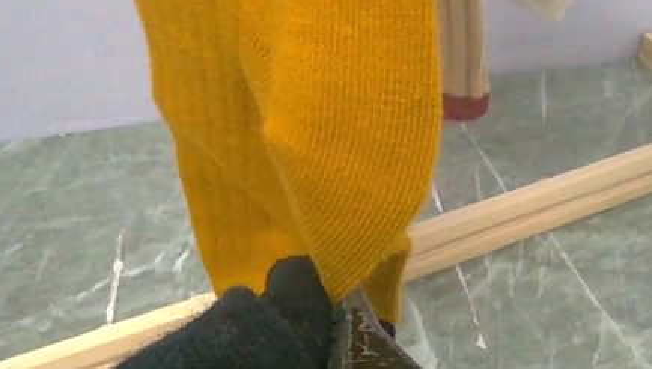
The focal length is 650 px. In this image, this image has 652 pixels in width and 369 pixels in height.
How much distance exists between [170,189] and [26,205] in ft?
0.353

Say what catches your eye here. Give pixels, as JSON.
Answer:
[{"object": "yellow sock", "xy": [292, 67]}]

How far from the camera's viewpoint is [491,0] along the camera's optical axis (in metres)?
0.513

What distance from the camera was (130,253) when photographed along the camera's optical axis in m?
0.450

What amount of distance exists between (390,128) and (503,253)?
1.113 ft

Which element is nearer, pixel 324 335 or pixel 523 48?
pixel 324 335

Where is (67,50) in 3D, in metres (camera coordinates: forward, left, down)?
(0.507, 0.196, -0.102)

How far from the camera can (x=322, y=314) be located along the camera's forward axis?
0.113 m

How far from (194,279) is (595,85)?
14.21 inches

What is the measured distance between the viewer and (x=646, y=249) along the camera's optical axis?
16.35 inches

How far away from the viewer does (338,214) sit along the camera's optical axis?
0.114 metres

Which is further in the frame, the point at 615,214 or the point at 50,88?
the point at 50,88

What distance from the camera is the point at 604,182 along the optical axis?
0.413m

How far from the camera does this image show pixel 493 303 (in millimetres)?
396

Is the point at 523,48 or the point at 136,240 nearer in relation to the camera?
the point at 136,240

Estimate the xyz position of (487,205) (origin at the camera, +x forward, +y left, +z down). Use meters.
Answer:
(0.397, -0.100, 0.013)

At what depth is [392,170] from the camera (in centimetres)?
10.9

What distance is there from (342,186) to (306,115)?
1.4cm
